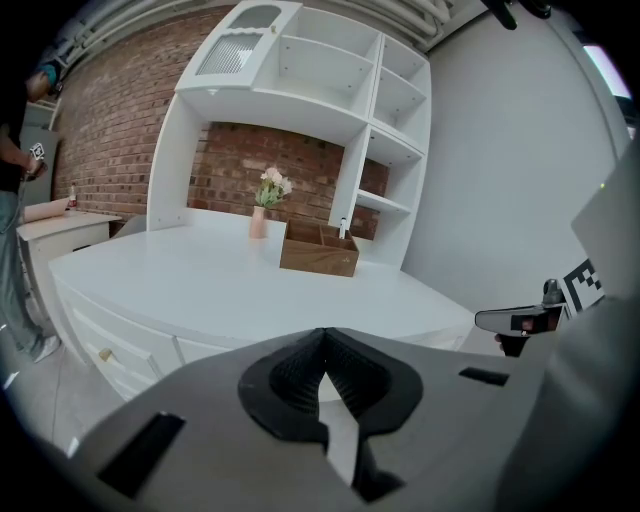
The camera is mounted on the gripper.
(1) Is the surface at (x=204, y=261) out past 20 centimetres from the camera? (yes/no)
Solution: Yes
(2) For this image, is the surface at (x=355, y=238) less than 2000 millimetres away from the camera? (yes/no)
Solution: Yes
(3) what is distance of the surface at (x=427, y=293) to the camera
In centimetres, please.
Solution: Around 39.4 centimetres
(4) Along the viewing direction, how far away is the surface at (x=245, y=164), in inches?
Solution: Around 24.7 inches
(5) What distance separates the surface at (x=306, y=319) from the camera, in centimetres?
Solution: Around 20.1 centimetres
